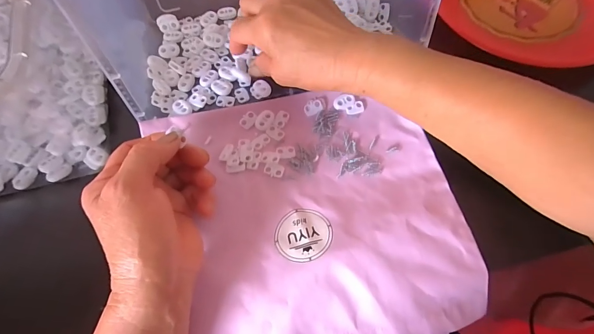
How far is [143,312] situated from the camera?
0.203 metres

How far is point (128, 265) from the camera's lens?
203 mm

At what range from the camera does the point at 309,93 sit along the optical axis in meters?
0.337

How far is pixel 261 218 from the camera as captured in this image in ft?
0.951

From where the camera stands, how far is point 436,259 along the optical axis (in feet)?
0.866

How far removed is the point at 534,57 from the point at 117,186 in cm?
38.7

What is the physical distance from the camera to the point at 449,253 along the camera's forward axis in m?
0.267

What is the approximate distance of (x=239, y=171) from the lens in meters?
0.308

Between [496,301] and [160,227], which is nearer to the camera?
[160,227]

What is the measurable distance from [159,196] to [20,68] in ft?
0.344

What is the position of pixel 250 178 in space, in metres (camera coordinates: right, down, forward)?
(-0.043, 0.011, 0.306)

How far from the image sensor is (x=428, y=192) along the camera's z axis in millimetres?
286

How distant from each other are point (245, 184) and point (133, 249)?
12.0 centimetres

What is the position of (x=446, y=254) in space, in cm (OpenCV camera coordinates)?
(12.0, 7.1, 26.7)

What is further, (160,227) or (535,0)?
(535,0)

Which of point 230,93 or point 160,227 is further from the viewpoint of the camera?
point 230,93

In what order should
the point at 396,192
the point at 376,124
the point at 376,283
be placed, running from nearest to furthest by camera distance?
the point at 376,283 → the point at 396,192 → the point at 376,124

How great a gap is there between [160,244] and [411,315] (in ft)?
0.630

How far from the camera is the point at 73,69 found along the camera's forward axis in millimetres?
337

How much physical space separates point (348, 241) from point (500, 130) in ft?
0.442

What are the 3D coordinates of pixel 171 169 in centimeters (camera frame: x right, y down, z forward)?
(-10.9, 0.2, 28.9)

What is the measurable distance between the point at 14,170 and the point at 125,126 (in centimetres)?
10.2

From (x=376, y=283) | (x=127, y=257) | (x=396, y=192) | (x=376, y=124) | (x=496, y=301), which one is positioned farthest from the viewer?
(x=496, y=301)
